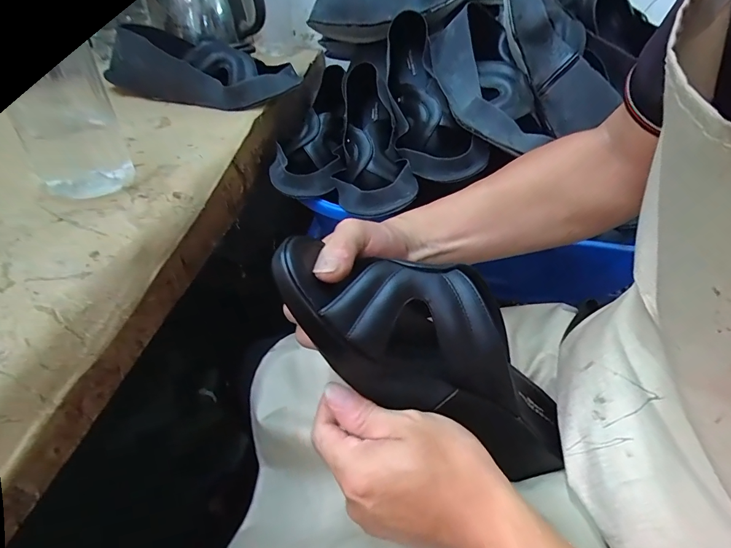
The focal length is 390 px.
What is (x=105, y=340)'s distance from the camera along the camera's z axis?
26.0 centimetres

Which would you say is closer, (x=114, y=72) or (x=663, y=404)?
(x=663, y=404)

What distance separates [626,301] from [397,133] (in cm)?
31.0

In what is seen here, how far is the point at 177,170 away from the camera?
37.3cm

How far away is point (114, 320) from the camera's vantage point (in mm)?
266

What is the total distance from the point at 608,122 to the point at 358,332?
0.939 ft

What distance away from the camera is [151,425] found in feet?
2.660

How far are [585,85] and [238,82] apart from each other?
1.303 ft

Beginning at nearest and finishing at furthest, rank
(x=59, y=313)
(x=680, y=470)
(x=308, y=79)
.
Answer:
1. (x=680, y=470)
2. (x=59, y=313)
3. (x=308, y=79)

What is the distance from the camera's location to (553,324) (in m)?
0.368

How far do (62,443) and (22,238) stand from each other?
0.149 m

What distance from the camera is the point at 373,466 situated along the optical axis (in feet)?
0.720

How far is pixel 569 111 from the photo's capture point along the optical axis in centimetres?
42.5

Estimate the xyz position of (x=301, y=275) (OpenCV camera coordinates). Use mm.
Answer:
(-40, 1, 243)

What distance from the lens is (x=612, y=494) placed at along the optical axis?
0.706 ft

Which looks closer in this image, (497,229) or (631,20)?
(497,229)

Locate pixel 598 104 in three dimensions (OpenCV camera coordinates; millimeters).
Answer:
(247, -179, 411)

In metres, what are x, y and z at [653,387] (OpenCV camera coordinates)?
(0.161, 0.064, 0.217)

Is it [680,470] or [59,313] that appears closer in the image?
[680,470]

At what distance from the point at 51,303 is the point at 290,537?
262 mm

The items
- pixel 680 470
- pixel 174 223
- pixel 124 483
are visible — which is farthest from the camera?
pixel 124 483

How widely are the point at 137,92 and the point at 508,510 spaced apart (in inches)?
22.80

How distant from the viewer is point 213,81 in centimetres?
47.3
